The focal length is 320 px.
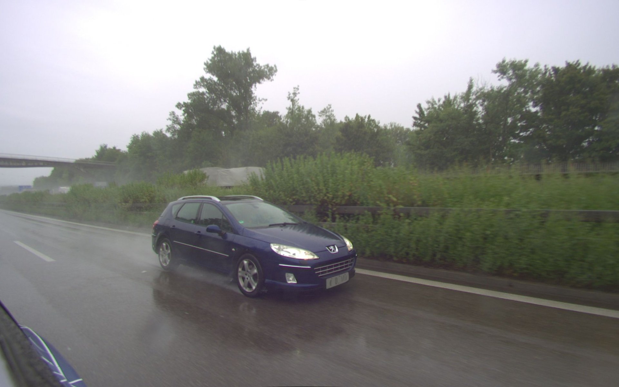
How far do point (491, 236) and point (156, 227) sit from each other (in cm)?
652

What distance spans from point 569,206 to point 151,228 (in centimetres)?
755

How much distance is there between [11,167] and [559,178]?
10425 cm

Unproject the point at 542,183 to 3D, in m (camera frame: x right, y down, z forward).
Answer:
(4.78, -0.18, 6.47)

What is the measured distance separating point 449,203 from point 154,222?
6.12 metres

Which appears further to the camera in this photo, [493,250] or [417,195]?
[417,195]

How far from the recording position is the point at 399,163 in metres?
7.46

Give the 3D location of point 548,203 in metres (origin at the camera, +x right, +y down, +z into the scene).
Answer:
(4.14, 0.19, 5.47)

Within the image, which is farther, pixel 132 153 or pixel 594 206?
pixel 132 153

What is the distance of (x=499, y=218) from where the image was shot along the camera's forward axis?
5647 millimetres

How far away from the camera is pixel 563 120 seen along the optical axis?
71.1ft

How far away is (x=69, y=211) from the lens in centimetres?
2359

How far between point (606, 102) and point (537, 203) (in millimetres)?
22742

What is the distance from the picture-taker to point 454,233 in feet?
19.8

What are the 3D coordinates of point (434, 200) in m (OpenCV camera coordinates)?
(2.88, 0.18, 7.16)

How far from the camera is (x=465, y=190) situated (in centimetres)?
679

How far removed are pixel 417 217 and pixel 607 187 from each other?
327 centimetres

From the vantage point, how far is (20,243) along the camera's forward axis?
36.0ft

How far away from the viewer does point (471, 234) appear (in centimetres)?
583

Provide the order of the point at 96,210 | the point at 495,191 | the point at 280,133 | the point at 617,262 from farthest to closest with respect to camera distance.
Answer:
the point at 280,133 > the point at 96,210 > the point at 495,191 > the point at 617,262

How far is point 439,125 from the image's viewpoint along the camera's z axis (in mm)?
26027

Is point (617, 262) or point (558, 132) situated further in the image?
point (558, 132)

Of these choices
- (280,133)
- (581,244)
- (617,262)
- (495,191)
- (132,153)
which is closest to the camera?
(617,262)
